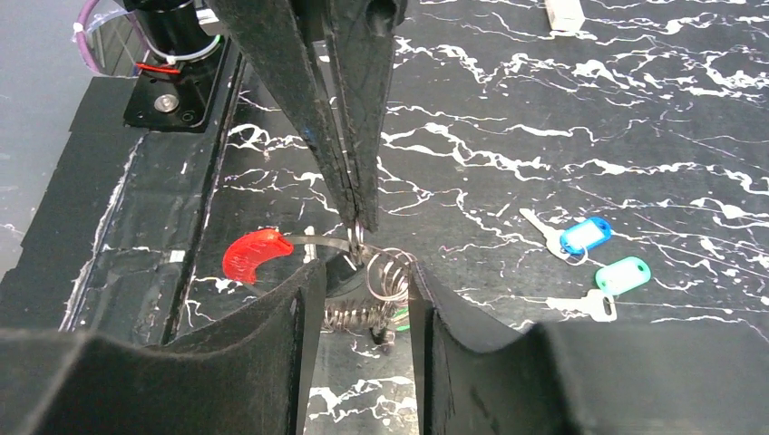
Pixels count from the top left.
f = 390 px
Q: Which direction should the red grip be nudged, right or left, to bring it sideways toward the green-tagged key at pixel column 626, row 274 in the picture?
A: right
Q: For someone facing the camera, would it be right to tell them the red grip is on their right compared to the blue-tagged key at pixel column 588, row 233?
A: yes
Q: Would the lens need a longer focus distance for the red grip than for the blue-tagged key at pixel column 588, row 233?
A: no
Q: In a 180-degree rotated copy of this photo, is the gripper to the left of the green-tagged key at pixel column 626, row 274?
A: no
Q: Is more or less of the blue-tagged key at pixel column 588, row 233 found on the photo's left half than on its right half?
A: less
